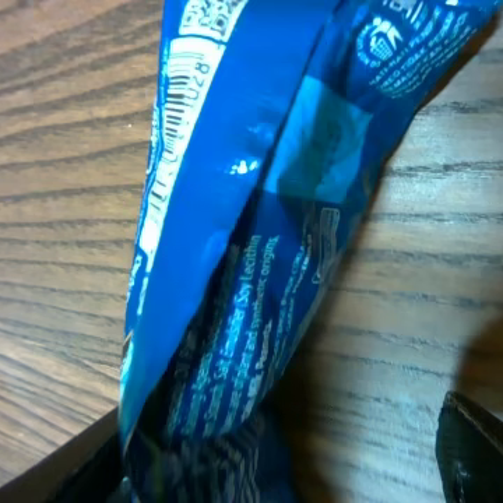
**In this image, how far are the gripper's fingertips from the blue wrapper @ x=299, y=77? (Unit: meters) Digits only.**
0.067

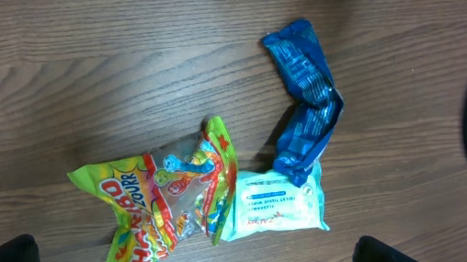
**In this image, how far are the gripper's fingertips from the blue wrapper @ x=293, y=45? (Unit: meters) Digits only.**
0.284

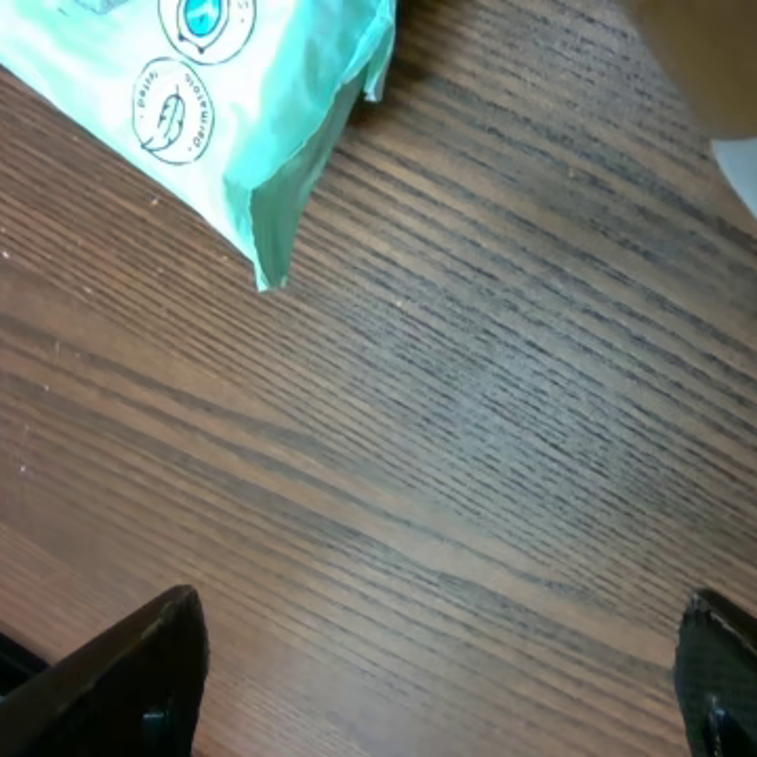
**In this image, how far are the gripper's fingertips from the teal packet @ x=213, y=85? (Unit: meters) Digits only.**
0.081

